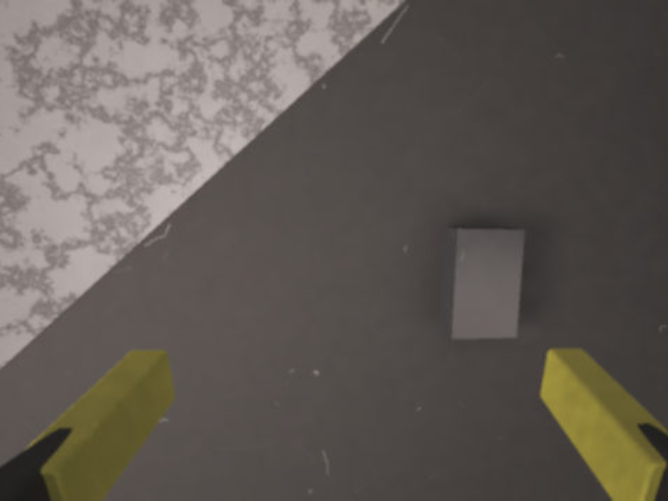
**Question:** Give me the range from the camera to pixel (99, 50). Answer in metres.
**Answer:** 0.988 metres.

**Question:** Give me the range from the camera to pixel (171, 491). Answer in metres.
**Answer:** 0.264 metres.

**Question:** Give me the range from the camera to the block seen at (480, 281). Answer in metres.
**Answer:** 0.227 metres.

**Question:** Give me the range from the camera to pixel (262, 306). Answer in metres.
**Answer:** 0.250 metres.

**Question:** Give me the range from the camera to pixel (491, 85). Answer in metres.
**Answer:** 0.236 metres.

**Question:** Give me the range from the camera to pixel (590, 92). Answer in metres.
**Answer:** 0.239 metres.

